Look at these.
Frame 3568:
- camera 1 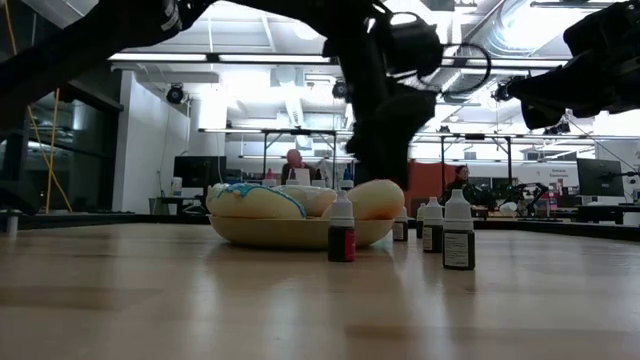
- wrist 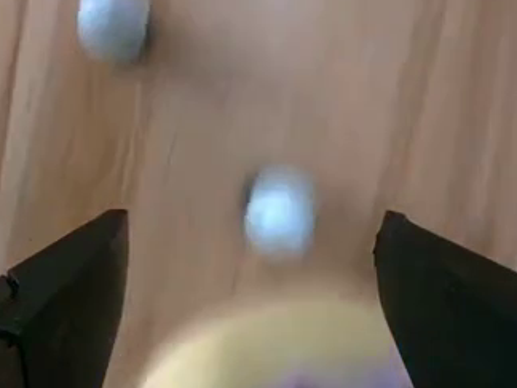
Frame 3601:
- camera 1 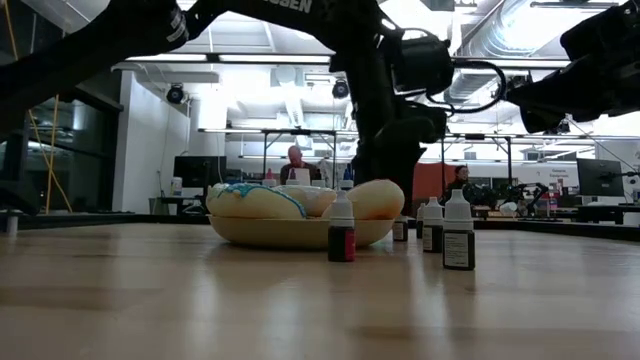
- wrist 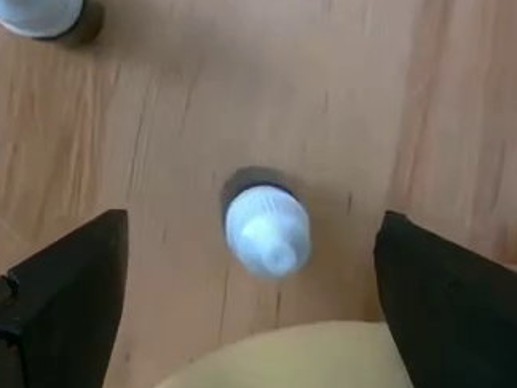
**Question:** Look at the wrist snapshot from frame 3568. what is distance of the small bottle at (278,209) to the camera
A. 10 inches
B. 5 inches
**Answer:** B

